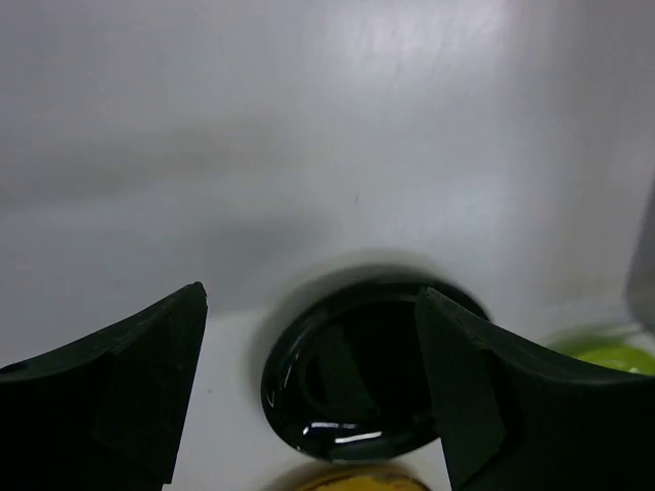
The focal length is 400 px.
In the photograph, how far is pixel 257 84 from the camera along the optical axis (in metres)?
0.177

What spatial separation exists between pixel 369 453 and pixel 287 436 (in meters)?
0.065

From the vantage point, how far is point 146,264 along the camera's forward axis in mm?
203

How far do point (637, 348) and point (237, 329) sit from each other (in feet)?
0.977

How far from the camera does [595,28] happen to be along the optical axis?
0.637ft

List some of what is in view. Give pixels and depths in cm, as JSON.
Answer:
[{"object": "black plate", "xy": [358, 378], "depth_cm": 25.4}]

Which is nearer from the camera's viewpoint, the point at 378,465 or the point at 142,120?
the point at 142,120

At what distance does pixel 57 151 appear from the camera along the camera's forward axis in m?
0.173

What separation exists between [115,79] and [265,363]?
17.0cm

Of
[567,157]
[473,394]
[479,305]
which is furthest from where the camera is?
[479,305]

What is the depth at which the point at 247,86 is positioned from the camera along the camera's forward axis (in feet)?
0.578

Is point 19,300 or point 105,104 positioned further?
point 19,300

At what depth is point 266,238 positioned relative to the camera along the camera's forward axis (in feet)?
0.688

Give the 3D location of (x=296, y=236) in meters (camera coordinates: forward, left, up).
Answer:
(0.212, 0.019, 0.005)

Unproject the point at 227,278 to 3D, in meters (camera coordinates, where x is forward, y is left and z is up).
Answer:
(0.216, 0.056, -0.018)

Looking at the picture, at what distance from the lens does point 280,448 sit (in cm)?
28.2

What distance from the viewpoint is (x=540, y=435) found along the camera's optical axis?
6.4cm

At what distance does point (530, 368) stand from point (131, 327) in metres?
0.090
